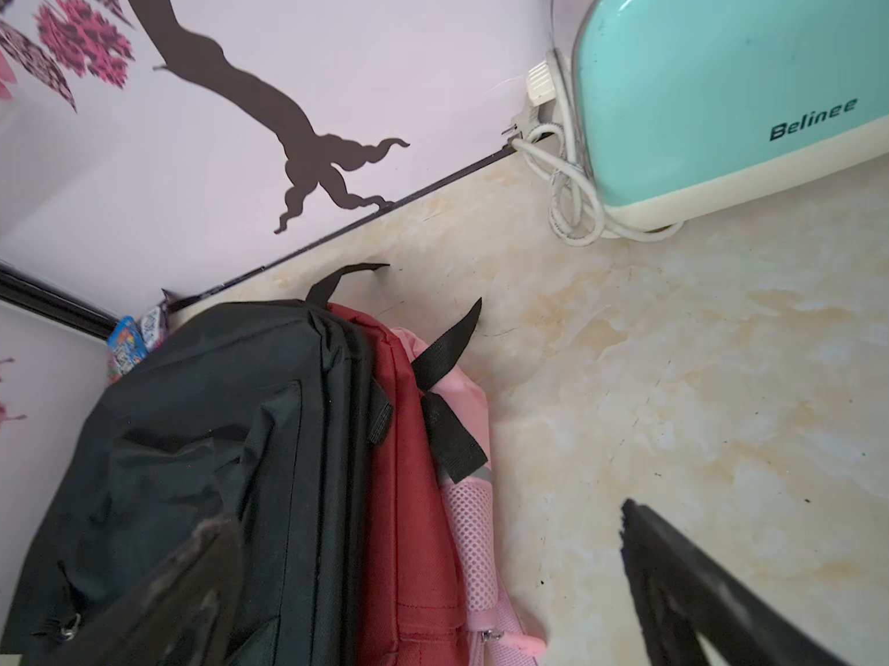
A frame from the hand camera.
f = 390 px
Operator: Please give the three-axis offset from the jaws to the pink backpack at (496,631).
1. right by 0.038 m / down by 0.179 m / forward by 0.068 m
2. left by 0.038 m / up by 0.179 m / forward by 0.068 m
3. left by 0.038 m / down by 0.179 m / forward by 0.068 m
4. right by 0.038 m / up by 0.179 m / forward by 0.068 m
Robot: 1
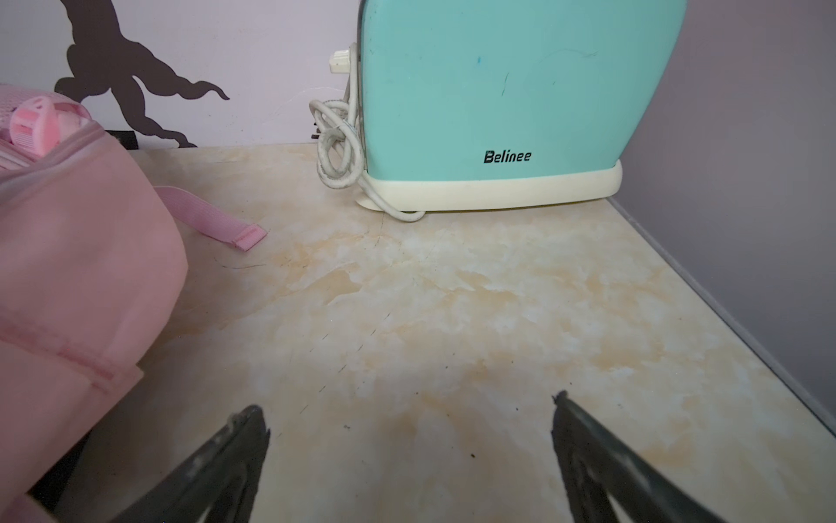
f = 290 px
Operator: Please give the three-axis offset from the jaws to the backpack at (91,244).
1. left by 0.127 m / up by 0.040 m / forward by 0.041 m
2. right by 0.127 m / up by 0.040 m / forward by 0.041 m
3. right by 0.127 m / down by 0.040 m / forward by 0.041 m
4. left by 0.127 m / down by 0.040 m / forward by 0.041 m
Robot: 1
